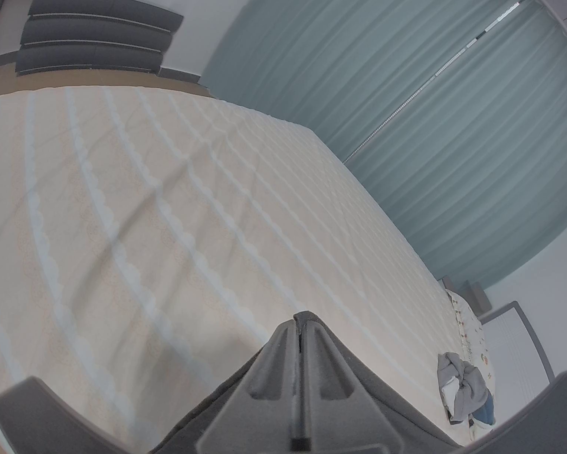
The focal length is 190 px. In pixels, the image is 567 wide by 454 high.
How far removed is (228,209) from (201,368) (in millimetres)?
221

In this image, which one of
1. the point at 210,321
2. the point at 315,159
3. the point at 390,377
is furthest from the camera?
the point at 315,159

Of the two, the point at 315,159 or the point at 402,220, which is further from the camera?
the point at 402,220

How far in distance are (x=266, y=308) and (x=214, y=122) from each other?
0.447 meters

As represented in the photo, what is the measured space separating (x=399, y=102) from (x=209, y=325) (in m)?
1.595

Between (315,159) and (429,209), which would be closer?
(315,159)

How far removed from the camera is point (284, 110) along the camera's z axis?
4.904 feet

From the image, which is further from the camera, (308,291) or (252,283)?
(308,291)

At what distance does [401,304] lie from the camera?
488 millimetres

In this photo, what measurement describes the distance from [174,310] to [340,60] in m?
1.741

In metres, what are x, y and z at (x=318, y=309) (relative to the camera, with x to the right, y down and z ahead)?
(0.055, 0.132, 0.291)

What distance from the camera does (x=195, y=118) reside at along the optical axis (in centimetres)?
39.9

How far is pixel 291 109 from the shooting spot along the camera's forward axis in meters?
1.462

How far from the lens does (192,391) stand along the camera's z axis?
13.4cm

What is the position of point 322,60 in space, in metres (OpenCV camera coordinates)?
(0.283, -1.312, 1.193)

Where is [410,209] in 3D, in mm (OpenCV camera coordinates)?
(976, -136, 1297)

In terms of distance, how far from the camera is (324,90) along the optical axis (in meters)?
1.286

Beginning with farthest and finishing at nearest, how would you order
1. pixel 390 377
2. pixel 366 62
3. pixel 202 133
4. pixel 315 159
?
pixel 366 62 → pixel 315 159 → pixel 202 133 → pixel 390 377

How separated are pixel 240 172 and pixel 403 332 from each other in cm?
54.8

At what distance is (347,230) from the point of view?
0.542m

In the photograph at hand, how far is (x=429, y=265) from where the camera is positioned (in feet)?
4.536

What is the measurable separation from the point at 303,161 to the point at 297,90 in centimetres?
114.4

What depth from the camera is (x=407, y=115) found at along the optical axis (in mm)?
1071
